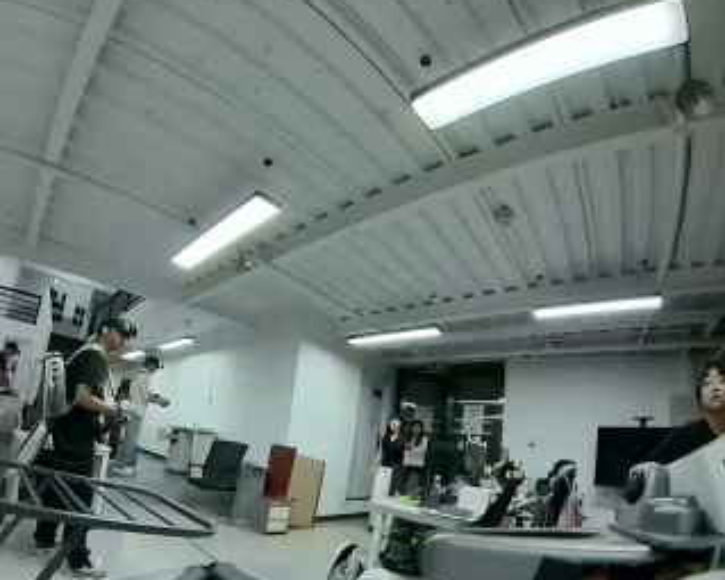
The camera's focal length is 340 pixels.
(1) Tell me the distance from the viewpoint to the spot at pixel (19, 144).
Solution: 1.71 meters
(2) Tell me the distance from the viewpoint to the spot at pixel (62, 117).
Solution: 1.49 meters
(3) Tell me the distance from the viewpoint to the spot at pixel (262, 462).
Solution: 3.96 meters
(4) Tell me the distance from the viewpoint to the spot at pixel (410, 506).
Solution: 2.08 meters
(5) Tell me the distance from the viewpoint to the spot at pixel (105, 210).
Solution: 2.61 meters
(6) Tell me the distance from the viewpoint to the spot at pixel (226, 112).
Solution: 1.98 meters
(7) Report the depth value at the spot at pixel (37, 126).
Solution: 1.65 meters
(8) Estimate how far the spot at pixel (262, 462) lies from the spot at pixel (62, 117) in the physical scene.
Solution: 4.20 meters
